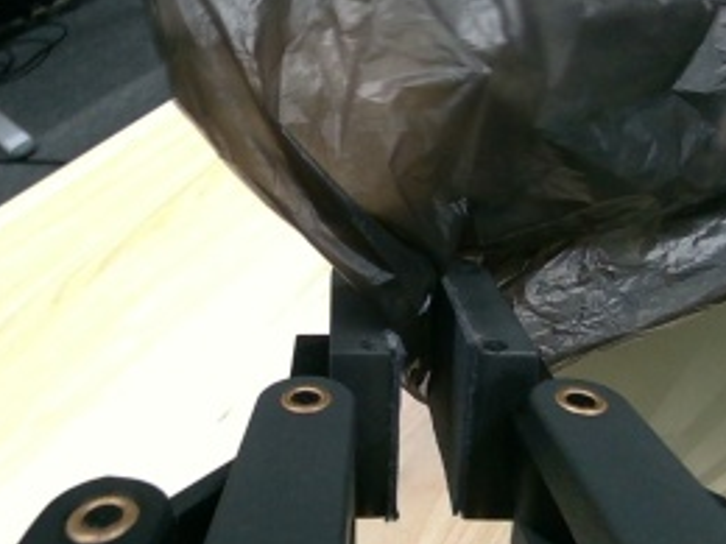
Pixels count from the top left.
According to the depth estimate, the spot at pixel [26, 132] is 164 centimetres from the camera.
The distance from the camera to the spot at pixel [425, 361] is 10 centimetres.
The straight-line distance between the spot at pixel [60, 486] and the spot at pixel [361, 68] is 29 centimetres.
